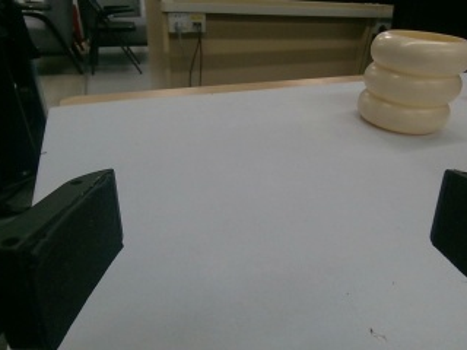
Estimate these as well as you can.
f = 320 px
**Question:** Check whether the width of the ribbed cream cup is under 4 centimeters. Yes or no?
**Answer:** No

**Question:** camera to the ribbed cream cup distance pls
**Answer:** ~32.9 centimeters

